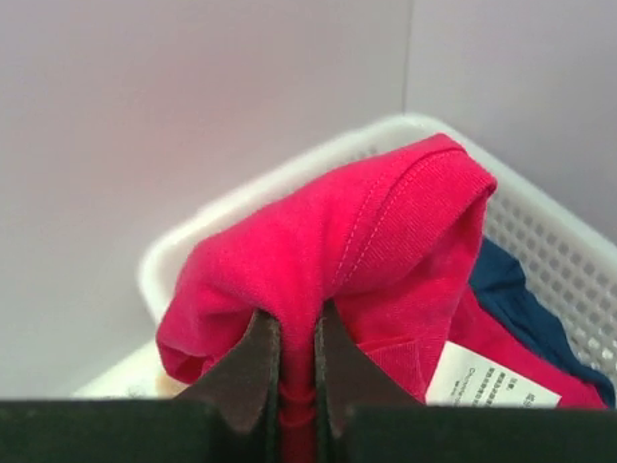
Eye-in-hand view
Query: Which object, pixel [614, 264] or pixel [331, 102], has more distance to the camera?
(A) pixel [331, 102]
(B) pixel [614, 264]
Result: A
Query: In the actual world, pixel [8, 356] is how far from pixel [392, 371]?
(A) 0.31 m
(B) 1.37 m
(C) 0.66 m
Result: A
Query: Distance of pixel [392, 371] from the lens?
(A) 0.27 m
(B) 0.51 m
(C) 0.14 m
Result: C
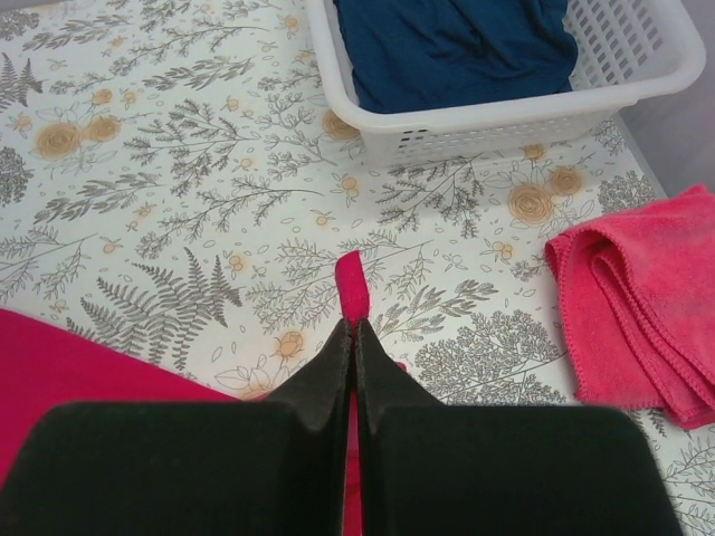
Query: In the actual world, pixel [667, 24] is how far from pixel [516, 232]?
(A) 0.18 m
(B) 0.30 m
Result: A
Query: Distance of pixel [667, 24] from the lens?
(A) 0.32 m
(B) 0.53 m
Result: A
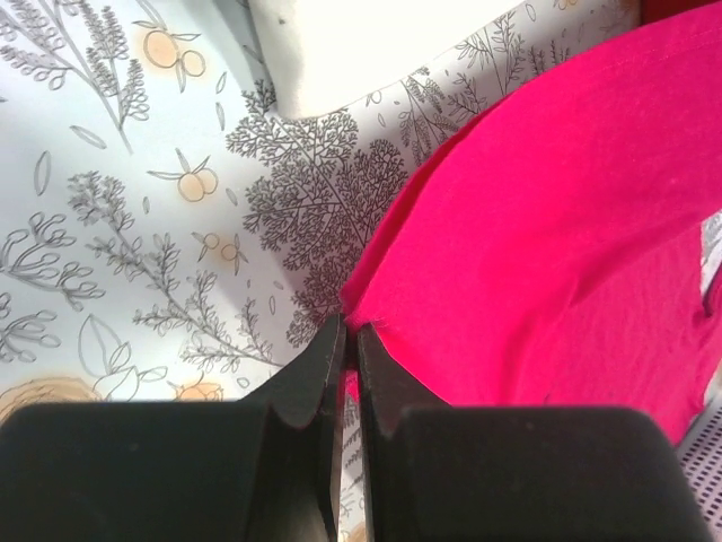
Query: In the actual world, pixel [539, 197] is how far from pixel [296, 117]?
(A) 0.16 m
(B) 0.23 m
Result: A
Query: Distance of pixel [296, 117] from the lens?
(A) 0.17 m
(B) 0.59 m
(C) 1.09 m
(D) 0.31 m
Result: A
